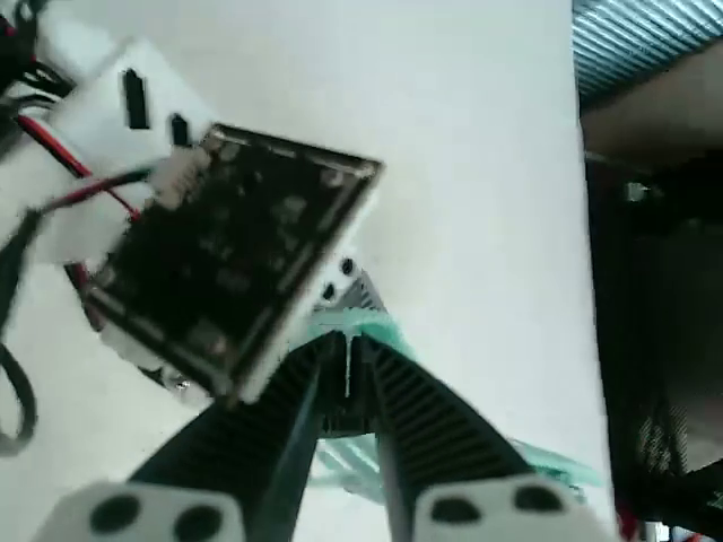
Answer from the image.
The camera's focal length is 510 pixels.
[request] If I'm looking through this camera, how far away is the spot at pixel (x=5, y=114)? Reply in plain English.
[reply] I'd say 9.9in.
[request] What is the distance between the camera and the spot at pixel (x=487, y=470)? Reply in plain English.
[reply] Estimated at 3.5in.
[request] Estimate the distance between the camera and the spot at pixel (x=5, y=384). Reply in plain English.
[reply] Approximately 9.8in.
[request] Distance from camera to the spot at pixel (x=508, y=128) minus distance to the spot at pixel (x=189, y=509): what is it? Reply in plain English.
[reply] by 14.6in
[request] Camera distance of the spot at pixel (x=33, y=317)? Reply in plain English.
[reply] Approximately 10.1in.
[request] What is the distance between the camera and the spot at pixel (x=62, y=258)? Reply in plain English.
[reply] Roughly 10.4in from the viewpoint.
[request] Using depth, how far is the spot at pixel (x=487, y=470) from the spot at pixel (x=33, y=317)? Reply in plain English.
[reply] Around 10.0in.
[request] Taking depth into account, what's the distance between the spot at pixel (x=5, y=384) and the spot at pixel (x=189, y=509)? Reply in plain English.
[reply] 9.1in
